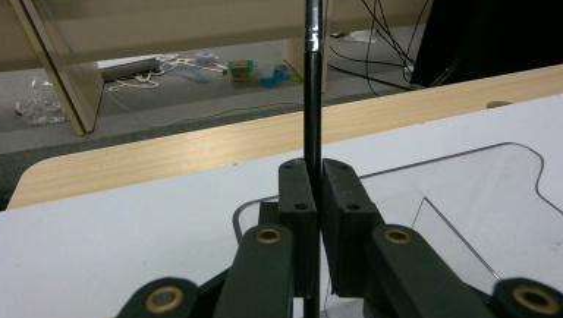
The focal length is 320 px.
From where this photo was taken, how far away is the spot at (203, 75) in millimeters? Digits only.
2015

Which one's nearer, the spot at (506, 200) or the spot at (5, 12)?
spot at (506, 200)

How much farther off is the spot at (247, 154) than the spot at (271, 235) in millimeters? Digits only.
261

